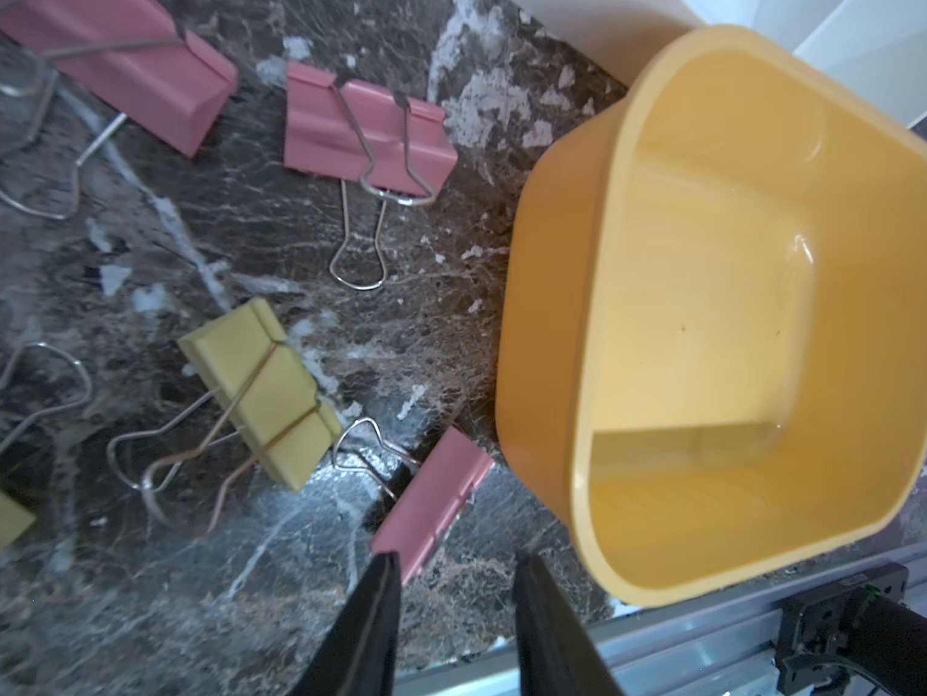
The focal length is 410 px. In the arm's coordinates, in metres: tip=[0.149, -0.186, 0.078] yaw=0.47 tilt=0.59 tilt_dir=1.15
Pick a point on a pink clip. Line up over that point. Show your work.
Pink clip: pixel (456, 465)
Going straight down, the gripper lands at: (375, 469)
Error right in the picture: about 0.027 m
Error up in the picture: about 0.002 m
Picture right, in the arm's axes = (cos(yaw), sin(yaw)) = (cos(0.47), sin(0.47)) = (0.892, 0.453)
Picture up, in the arm's axes = (-sin(yaw), cos(yaw)) = (-0.453, 0.892)
Move = error right * picture right + error up * picture up = 0.027 * (0.892, 0.453) + 0.002 * (-0.453, 0.892) = (0.023, 0.014) m
Target = tip + move = (0.149, -0.186) + (0.023, 0.014) = (0.172, -0.172) m
Distance to move = sqrt(0.023^2 + 0.014^2) = 0.027 m
Lined up before the move (within 0.02 m)? 0.027 >= 0.02, so no
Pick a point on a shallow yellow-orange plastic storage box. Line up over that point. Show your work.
Shallow yellow-orange plastic storage box: pixel (737, 269)
Going straight down, the gripper lands at: (375, 469)
Error right in the picture: about 0.201 m
Error up in the picture: about 0.073 m
Picture right, in the arm's axes = (cos(yaw), sin(yaw)) = (cos(0.47), sin(0.47)) = (0.892, 0.453)
Picture up, in the arm's axes = (-sin(yaw), cos(yaw)) = (-0.453, 0.892)
Move = error right * picture right + error up * picture up = 0.201 * (0.892, 0.453) + 0.073 * (-0.453, 0.892) = (0.146, 0.156) m
Target = tip + move = (0.149, -0.186) + (0.146, 0.156) = (0.295, -0.030) m
Distance to move = sqrt(0.146^2 + 0.156^2) = 0.214 m
Lined up before the move (within 0.02 m)? 0.214 >= 0.02, so no
